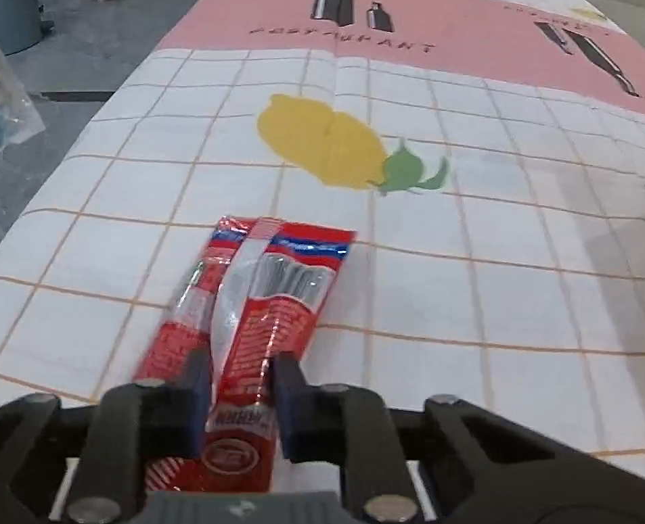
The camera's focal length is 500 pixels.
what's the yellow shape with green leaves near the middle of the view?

It's a lemon-like fruit printed on the tablecloth.

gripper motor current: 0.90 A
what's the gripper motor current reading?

The gripper motor current is 0.90 A.

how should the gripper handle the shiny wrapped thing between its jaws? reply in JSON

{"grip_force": "low", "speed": "slow", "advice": "close gently so the packaging isn't crushed or torn"}

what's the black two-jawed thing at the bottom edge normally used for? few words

grasping and holding objects

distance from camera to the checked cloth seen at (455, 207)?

About 251mm from the camera.

